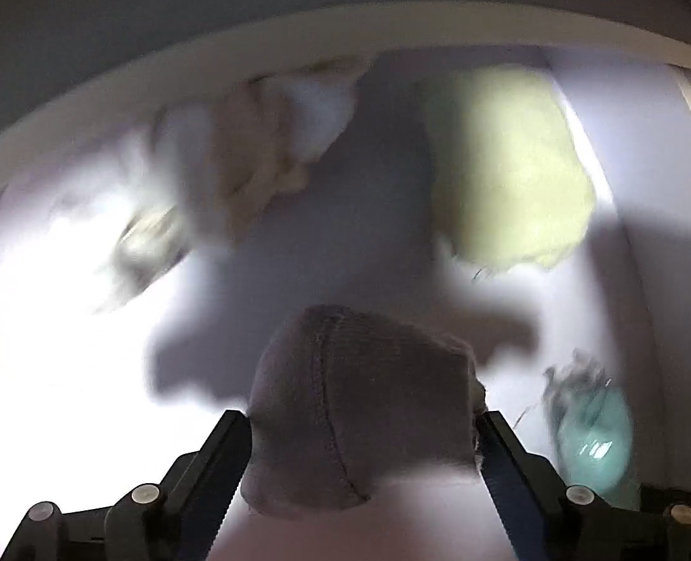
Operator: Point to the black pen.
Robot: No black pen visible.
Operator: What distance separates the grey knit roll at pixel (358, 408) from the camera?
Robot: 9.8 centimetres.
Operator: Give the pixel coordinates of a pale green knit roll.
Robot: (503, 167)
